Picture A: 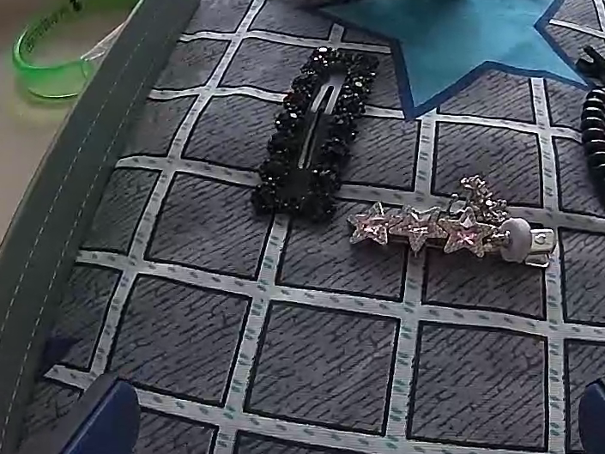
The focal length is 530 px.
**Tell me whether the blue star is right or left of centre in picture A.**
Right

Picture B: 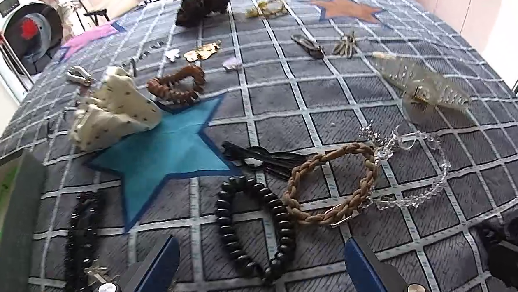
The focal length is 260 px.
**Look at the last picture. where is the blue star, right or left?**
Left

